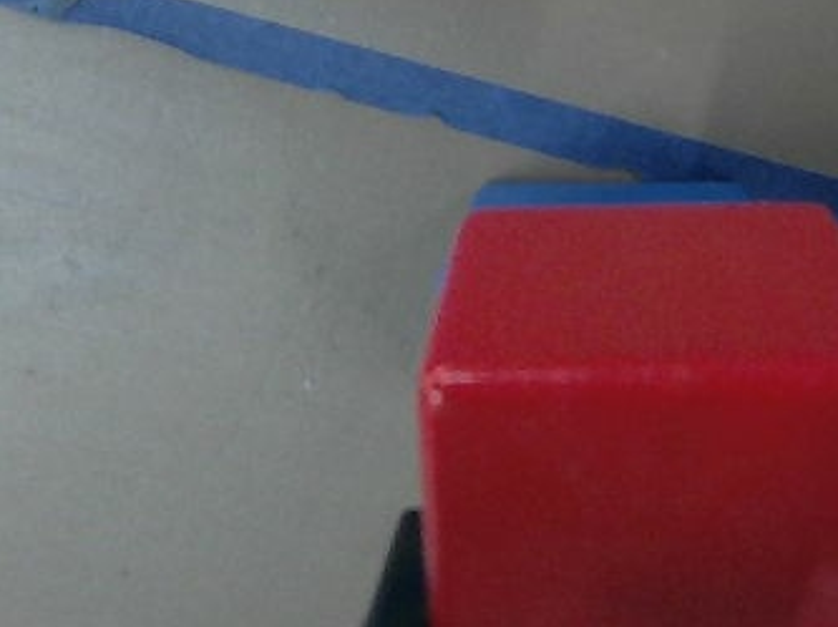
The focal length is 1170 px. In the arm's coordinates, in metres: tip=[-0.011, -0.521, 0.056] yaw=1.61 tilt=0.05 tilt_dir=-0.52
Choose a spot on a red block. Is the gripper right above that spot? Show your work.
Red block: pixel (680, 399)
Going straight down, the gripper lands at: (652, 570)
Gap right in the image: about 0.002 m
Gap up in the image: about 0.038 m
Image right, in the arm's axes = (cos(yaw), sin(yaw)) = (cos(1.61), sin(1.61)) = (-0.039, 0.999)
Image up, in the arm's axes = (-sin(yaw), cos(yaw)) = (-0.999, -0.039)
Move = gap right * image right + gap up * image up = 0.002 * (-0.039, 0.999) + 0.038 * (-0.999, -0.039) = (-0.038, 0.001) m
Target = tip + move = (-0.011, -0.521) + (-0.038, 0.001) = (-0.049, -0.520) m
Length of the move = sqrt((-0.038)^2 + 0.001^2) = 0.038 m
Lined up (within 0.02 m)? 0.038 >= 0.02, so no
